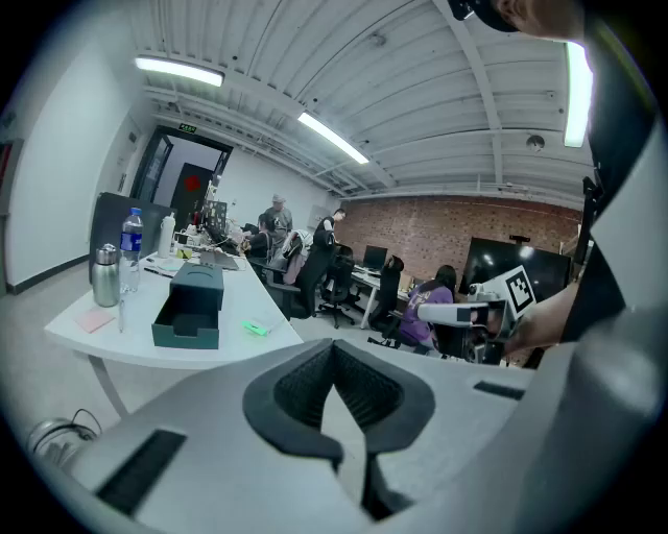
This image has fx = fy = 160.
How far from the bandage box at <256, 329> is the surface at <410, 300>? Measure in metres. Approximately 1.52 m.
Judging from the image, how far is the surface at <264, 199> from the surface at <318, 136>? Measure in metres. I get 1.95 m.
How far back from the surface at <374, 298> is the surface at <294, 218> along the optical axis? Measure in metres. Just about 1.73 m.
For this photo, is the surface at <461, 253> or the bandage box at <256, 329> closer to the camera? The bandage box at <256, 329> is nearer the lens.
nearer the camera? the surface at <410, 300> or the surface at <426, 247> The surface at <410, 300> is the nearer one.
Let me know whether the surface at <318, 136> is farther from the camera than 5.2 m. No
